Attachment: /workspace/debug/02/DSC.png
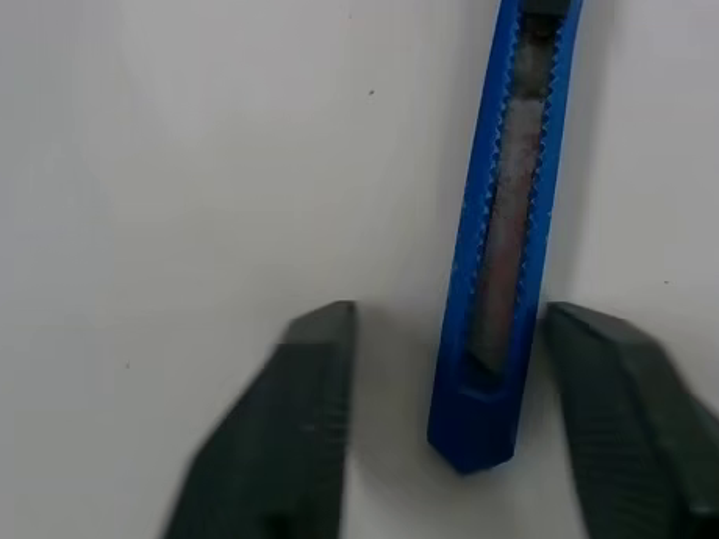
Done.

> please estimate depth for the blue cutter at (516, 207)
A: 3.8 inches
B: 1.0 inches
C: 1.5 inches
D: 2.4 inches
A
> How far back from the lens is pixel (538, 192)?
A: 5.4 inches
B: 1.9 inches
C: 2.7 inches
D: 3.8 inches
D
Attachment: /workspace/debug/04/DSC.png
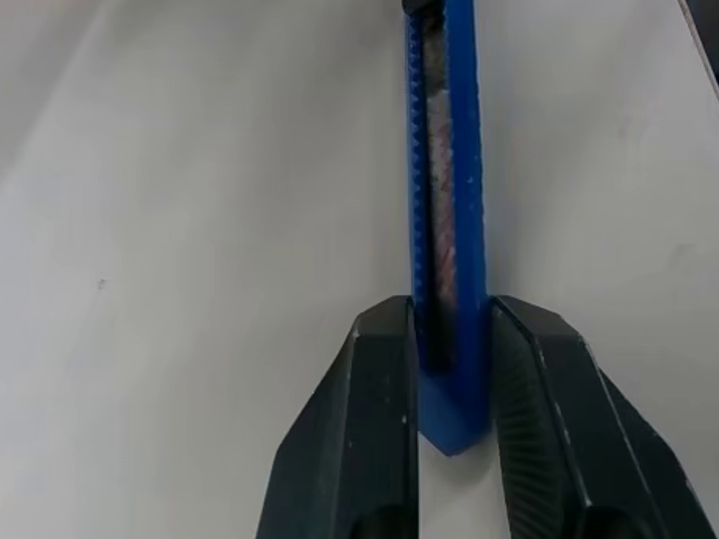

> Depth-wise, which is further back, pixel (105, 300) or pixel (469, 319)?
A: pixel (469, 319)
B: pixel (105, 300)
B
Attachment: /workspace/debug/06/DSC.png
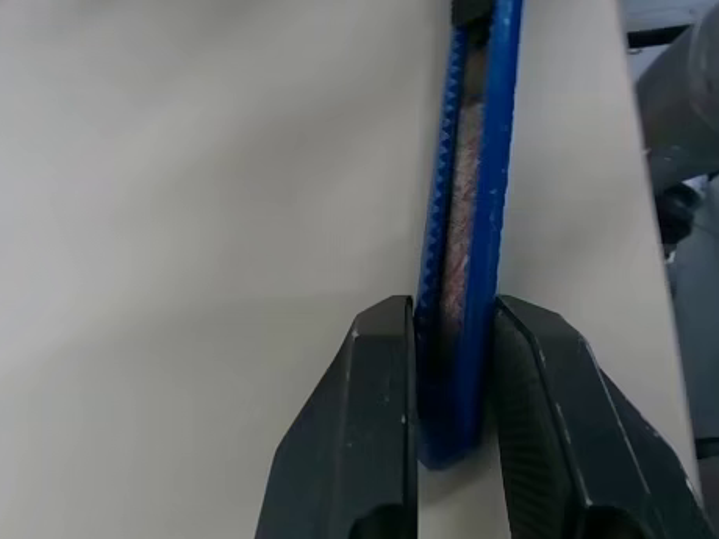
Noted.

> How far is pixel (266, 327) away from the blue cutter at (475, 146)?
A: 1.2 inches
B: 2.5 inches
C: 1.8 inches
C
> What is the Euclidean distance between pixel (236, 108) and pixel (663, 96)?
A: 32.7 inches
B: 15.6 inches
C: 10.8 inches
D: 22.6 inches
B
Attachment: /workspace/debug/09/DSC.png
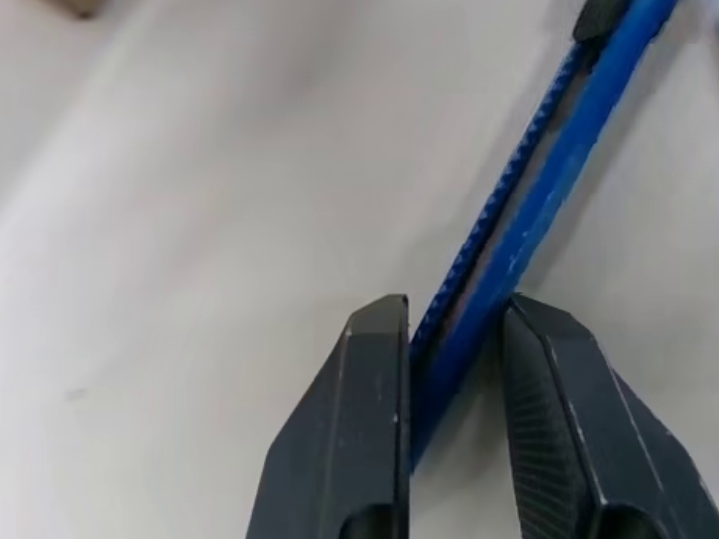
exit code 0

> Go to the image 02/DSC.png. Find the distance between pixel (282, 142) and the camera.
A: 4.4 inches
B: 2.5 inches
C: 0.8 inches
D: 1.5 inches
A
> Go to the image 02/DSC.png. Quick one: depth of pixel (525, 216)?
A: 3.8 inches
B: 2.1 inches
A
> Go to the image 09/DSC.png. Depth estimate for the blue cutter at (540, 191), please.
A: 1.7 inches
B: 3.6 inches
B
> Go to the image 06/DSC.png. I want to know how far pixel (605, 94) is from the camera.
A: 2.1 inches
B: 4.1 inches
B
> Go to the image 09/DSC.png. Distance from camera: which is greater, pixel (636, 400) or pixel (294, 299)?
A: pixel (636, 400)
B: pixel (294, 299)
B
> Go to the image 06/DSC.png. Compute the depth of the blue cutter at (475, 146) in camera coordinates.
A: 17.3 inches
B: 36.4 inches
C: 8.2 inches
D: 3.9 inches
D
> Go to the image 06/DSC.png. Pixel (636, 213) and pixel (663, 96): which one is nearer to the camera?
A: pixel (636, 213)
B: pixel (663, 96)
A
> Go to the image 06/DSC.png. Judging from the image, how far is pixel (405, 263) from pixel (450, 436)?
1.1 inches
